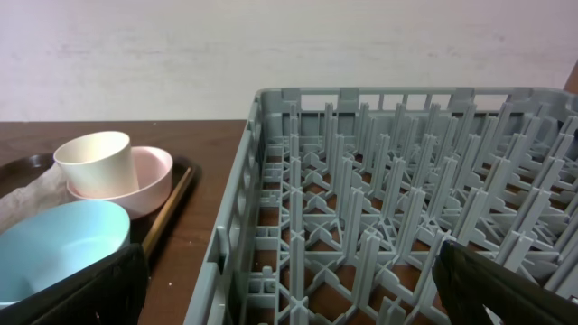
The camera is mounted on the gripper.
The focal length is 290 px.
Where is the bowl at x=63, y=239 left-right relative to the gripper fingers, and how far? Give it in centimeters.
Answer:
23.0cm left, more or less.
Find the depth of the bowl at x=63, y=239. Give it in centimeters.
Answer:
I'd say 29.8cm.
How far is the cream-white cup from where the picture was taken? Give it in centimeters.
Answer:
Looks like 33.8cm.
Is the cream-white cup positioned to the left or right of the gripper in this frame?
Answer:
The answer is left.
